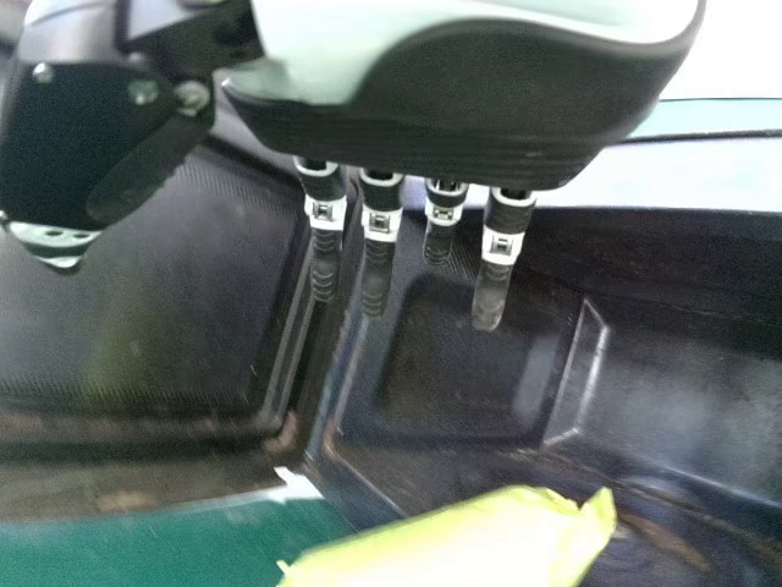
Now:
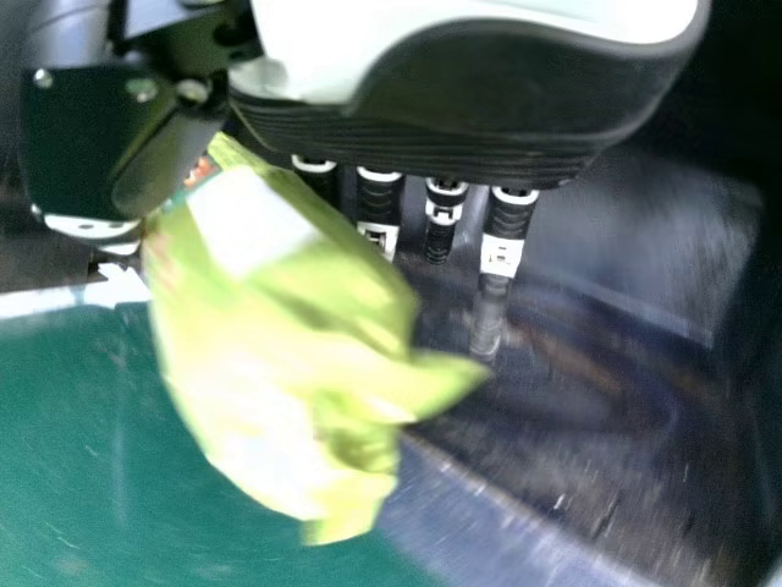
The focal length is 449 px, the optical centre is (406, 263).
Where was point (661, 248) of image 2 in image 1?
[744, 429]
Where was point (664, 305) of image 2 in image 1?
[747, 478]
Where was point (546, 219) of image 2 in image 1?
[643, 412]
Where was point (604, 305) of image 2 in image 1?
[696, 484]
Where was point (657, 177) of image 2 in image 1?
[737, 366]
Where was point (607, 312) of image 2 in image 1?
[699, 491]
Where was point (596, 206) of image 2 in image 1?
[686, 397]
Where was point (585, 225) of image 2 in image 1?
[677, 415]
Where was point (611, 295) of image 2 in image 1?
[702, 474]
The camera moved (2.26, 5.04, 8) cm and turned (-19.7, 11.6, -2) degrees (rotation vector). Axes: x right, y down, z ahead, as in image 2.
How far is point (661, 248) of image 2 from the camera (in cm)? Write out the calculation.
In image 1: (744, 429)
Lens distortion: too large to triangulate
Depth by eye ≈ 36.0 cm
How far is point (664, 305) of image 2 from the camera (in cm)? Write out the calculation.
In image 1: (747, 478)
Lens distortion: too large to triangulate
Depth by eye ≈ 35.3 cm
